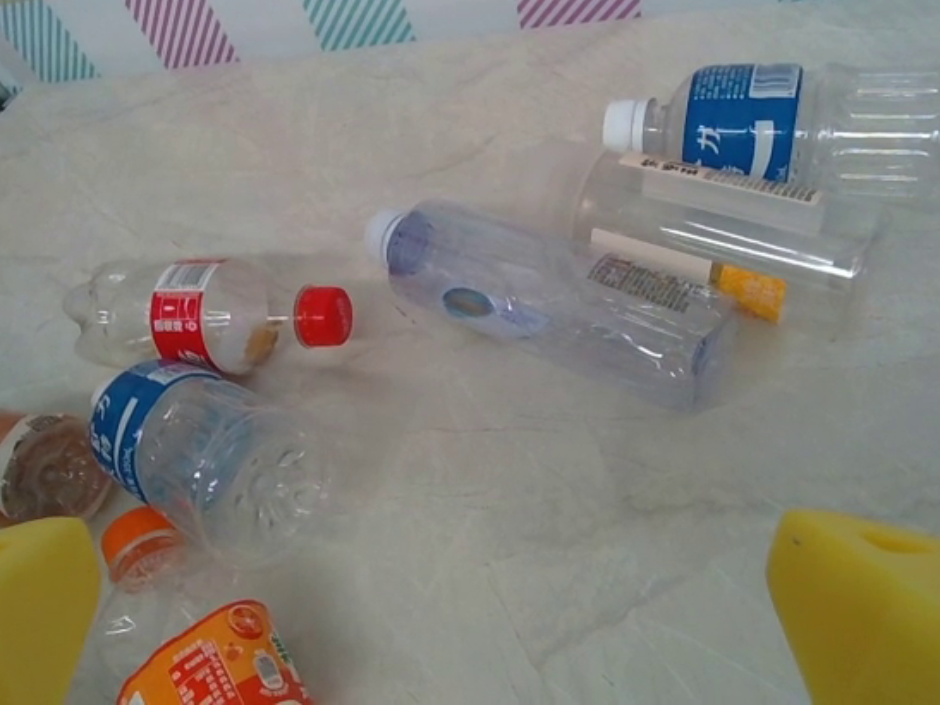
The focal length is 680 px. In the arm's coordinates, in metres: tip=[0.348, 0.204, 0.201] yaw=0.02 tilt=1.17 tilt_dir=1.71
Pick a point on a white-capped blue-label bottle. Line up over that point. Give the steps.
White-capped blue-label bottle: at (772, 129)
Spot straight below the gripper: below the image
Gap right in the image ≈ 0.124 m
Gap up in the image ≈ 0.214 m
Image right, in the arm's axes = (cos(yaw), sin(yaw)) = (cos(0.02), sin(0.02)) = (1.000, 0.020)
Image up, in the arm's axes = (-sin(yaw), cos(yaw)) = (-0.020, 1.000)
Move = gap right × image right + gap up × image up = 0.124 × (1.000, 0.020) + 0.214 × (-0.020, 1.000) = (0.120, 0.216) m
Target = tip + move = (0.348, 0.204) + (0.120, 0.216) = (0.468, 0.420) m
Distance to move = √(0.120² + 0.216²) = 0.247 m
Lined up already (within 0.02 m)? 0.247 ≥ 0.02, so no
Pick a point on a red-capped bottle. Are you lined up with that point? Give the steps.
Red-capped bottle: at (205, 310)
Spot straight below the gripper: below the image
Gap right in the image ≈ -0.149 m
Gap up in the image ≈ 0.175 m
Image right, in the arm's axes = (cos(yaw), sin(yaw)) = (cos(0.02), sin(0.02)) = (1.000, 0.020)
Image up, in the arm's axes = (-sin(yaw), cos(yaw)) = (-0.020, 1.000)
Move = gap right × image right + gap up × image up = -0.149 × (1.000, 0.020) + 0.175 × (-0.020, 1.000) = (-0.152, 0.172) m
Target = tip + move = (0.348, 0.204) + (-0.152, 0.172) = (0.196, 0.376) m
Distance to move = √((-0.152)² + 0.172²) = 0.230 m
Lined up (within 0.02 m)? 0.230 ≥ 0.02, so no
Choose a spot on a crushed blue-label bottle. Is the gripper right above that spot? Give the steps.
Crushed blue-label bottle: at (188, 456)
Spot straight below the gripper: below the image
Gap right in the image ≈ -0.134 m
Gap up in the image ≈ 0.092 m
Image right, in the arm's axes = (cos(yaw), sin(yaw)) = (cos(0.02), sin(0.02)) = (1.000, 0.020)
Image up, in the arm's axes = (-sin(yaw), cos(yaw)) = (-0.020, 1.000)
Move = gap right × image right + gap up × image up = -0.134 × (1.000, 0.020) + 0.092 × (-0.020, 1.000) = (-0.136, 0.089) m
Target = tip + move = (0.348, 0.204) + (-0.136, 0.089) = (0.212, 0.293) m
Distance to move = √((-0.136)² + 0.089²) = 0.163 m
Lined up (within 0.02 m)? 0.163 ≥ 0.02, so no
